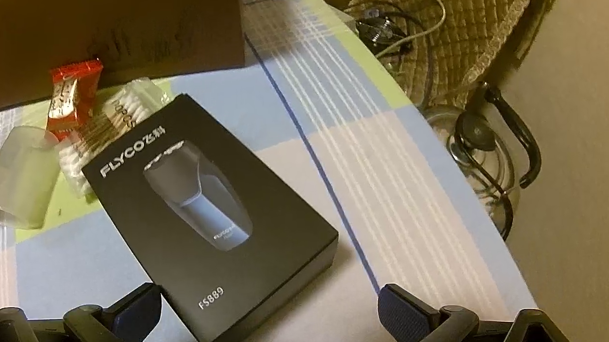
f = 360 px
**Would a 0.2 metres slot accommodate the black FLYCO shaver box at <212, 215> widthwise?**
yes

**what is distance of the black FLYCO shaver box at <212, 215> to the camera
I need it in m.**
Seen from the camera, the black FLYCO shaver box at <212, 215> lies at a depth of 0.168 metres.

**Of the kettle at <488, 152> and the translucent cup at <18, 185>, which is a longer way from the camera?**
In terms of distance to the camera, between the kettle at <488, 152> and the translucent cup at <18, 185> the larger belongs to the kettle.

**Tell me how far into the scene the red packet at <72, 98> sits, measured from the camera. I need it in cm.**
The z-distance from the camera to the red packet at <72, 98> is 23.7 centimetres.

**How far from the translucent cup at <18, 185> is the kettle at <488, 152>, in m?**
As the crow flies, the kettle at <488, 152> to the translucent cup at <18, 185> is 0.474 metres.

